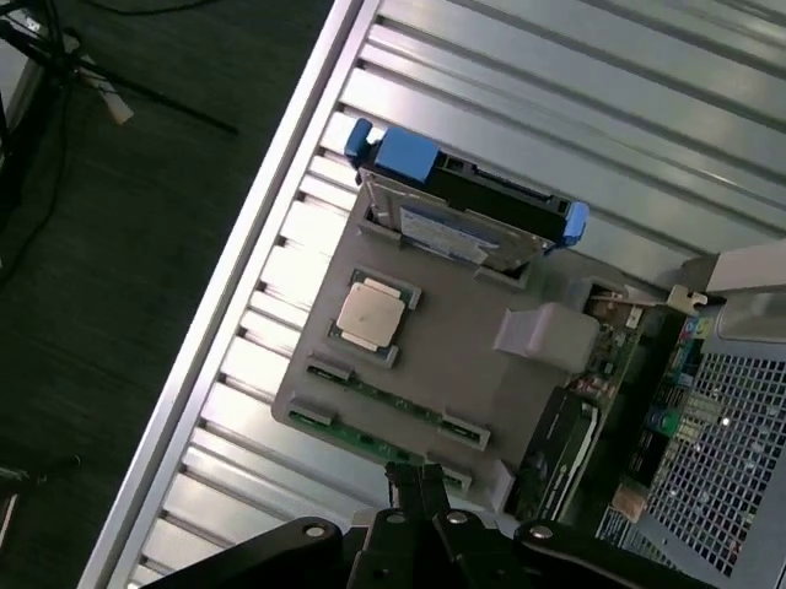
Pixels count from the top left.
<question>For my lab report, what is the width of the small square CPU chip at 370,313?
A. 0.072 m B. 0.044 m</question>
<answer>B</answer>
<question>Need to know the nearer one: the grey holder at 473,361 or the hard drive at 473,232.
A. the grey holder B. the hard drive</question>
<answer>B</answer>
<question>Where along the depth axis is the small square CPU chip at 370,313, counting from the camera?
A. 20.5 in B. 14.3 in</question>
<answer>B</answer>
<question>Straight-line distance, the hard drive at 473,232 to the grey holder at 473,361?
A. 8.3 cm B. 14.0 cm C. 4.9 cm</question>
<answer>B</answer>
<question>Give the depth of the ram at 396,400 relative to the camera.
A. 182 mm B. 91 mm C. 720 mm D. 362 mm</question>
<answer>D</answer>
